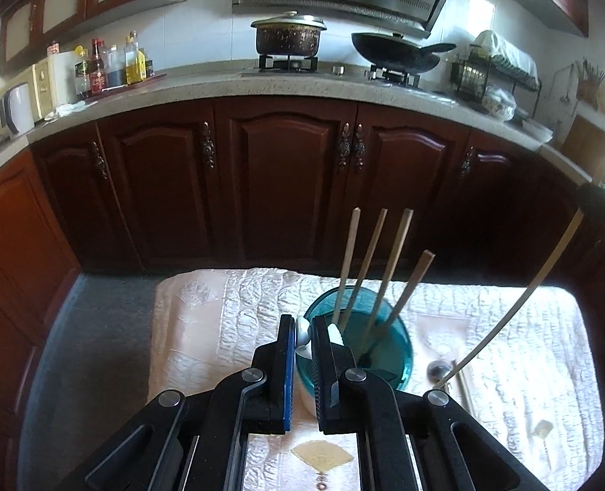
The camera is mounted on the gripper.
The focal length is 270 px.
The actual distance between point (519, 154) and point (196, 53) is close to 56.4 inches.
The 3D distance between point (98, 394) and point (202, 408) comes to 40.8 inches.
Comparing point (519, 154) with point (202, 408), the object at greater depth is point (519, 154).
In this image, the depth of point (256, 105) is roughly 25.7 inches.
